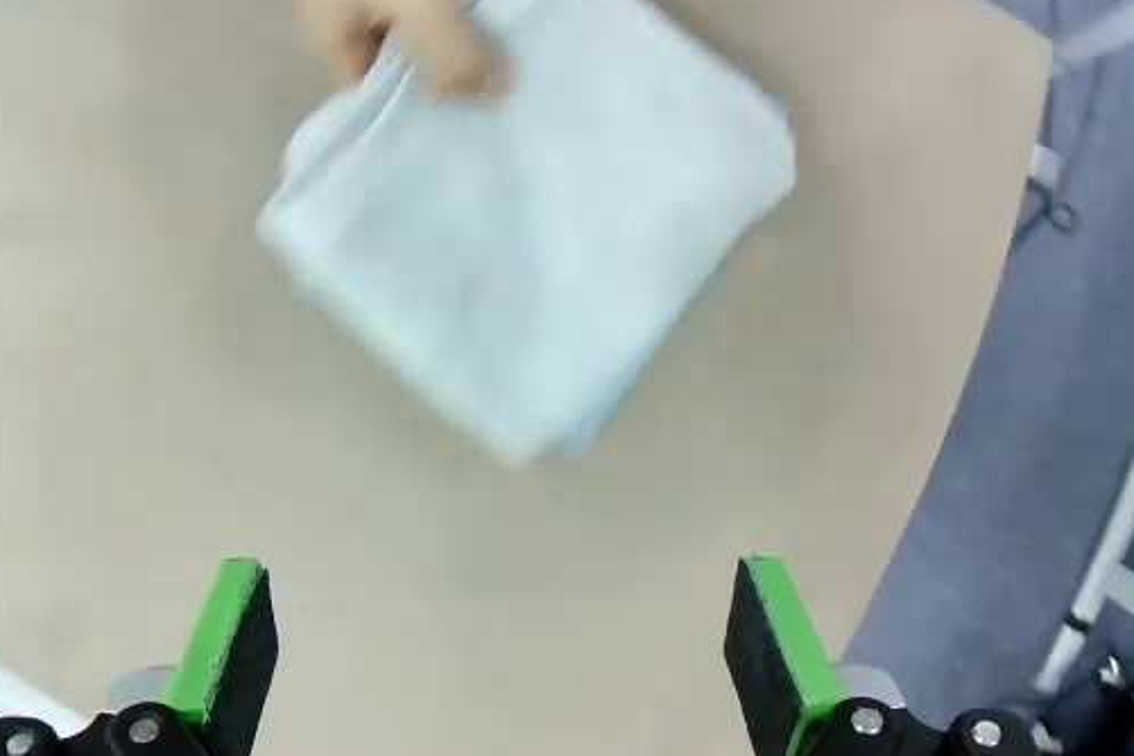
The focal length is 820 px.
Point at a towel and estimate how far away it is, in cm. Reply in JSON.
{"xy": [510, 250], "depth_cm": 35.6}
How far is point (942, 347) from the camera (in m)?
0.379
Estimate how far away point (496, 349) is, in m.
0.366
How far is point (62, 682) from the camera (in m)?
0.471
